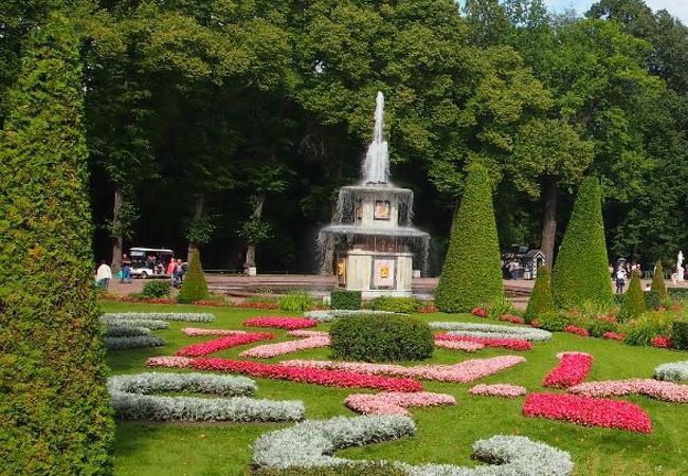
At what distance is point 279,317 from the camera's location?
21656 mm

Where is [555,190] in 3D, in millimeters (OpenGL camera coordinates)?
(13478, 3006, -51906)

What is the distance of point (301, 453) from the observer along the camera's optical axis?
8609mm

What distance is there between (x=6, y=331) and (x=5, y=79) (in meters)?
17.2

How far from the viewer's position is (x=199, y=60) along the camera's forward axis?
3816 cm

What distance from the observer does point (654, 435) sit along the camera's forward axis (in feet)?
34.8

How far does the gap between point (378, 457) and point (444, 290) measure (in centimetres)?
1711

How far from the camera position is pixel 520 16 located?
55.3 m

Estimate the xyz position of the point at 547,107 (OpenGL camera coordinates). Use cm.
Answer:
(1185, 760, -4731)

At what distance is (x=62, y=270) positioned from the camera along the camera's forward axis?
20.9 ft

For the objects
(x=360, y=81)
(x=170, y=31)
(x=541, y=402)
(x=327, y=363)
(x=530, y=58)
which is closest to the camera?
(x=541, y=402)

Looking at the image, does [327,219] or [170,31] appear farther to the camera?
[327,219]

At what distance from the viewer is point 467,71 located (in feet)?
151

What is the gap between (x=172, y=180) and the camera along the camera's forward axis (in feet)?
151

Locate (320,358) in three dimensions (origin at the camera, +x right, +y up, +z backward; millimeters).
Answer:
(-462, -2332, -15789)

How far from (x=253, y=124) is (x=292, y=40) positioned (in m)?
5.41

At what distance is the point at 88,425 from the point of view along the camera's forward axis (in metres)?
6.28

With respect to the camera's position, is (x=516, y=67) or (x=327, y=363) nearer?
(x=327, y=363)

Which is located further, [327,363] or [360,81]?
[360,81]

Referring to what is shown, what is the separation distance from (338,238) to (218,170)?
43.7 feet

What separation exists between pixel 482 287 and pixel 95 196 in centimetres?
2845

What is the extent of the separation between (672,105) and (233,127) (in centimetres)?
3312

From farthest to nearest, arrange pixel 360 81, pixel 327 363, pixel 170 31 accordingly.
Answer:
pixel 360 81, pixel 170 31, pixel 327 363
